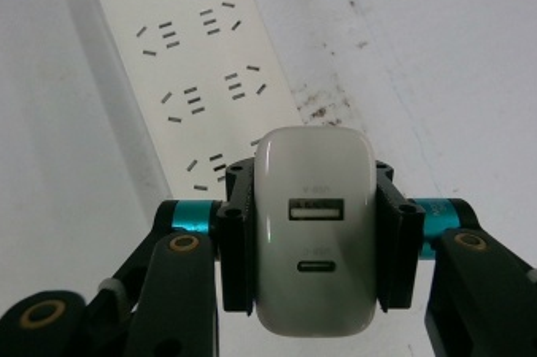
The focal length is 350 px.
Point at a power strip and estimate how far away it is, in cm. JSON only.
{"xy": [212, 92], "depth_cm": 20.3}
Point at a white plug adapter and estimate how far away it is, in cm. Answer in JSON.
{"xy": [315, 161], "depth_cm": 8.5}
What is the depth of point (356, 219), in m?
0.084
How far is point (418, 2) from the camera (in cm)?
25.6
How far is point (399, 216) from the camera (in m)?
0.077
